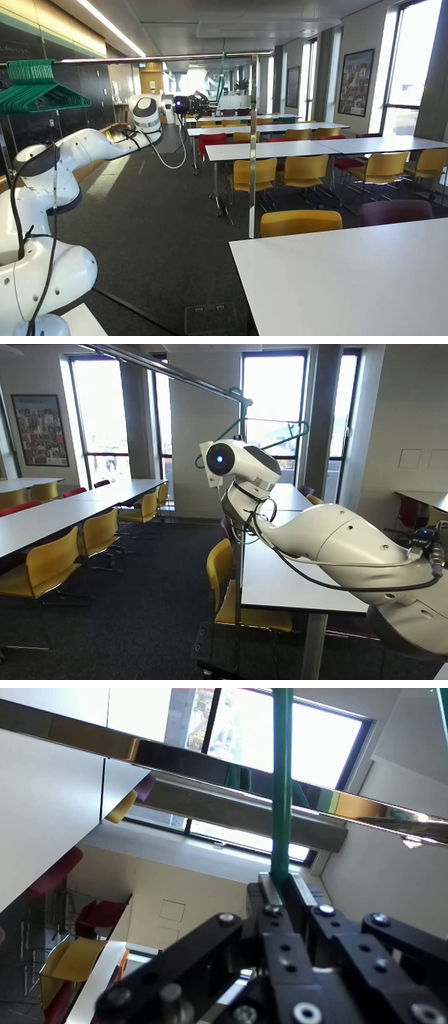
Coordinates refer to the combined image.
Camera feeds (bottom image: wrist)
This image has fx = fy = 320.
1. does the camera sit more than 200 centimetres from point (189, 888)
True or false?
true
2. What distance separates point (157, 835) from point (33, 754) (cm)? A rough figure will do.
280 centimetres
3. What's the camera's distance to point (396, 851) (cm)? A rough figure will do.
243 centimetres
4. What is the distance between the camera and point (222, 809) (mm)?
3411 millimetres
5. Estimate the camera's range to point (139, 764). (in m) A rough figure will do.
0.30 metres
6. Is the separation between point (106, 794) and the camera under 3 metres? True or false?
true
